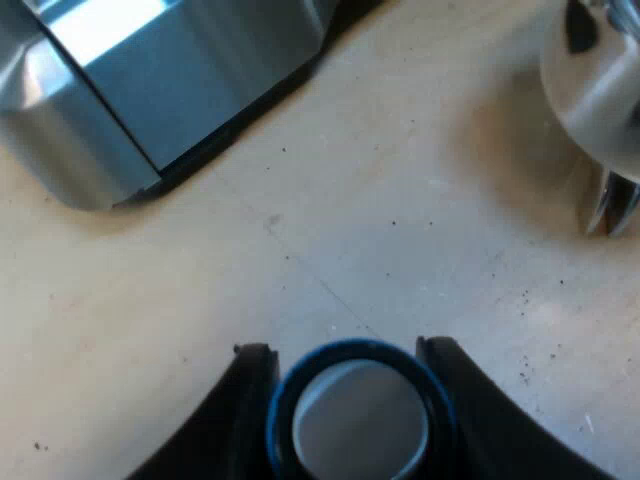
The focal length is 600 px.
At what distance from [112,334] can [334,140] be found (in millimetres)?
84

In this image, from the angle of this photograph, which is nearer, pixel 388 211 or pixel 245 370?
pixel 245 370

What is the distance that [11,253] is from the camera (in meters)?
0.174

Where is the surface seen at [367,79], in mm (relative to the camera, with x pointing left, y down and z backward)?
(-12, -55, -189)

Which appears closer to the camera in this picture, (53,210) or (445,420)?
(445,420)

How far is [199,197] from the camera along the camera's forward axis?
0.177 meters

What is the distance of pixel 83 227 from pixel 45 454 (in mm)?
62

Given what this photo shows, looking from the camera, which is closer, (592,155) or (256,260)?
(592,155)

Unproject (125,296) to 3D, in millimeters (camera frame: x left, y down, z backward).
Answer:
(56, 11, -167)

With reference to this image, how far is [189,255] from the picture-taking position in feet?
0.559

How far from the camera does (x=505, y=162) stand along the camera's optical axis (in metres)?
0.175

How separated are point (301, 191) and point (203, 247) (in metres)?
0.032

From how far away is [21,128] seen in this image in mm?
134

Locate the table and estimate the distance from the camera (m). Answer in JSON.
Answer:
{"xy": [400, 200], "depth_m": 0.173}

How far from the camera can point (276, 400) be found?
92 mm

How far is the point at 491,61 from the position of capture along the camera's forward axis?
18.9 centimetres

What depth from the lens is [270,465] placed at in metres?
0.077

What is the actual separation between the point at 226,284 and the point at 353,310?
36 mm

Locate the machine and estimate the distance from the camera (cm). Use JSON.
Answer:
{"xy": [149, 90], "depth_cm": 14.2}
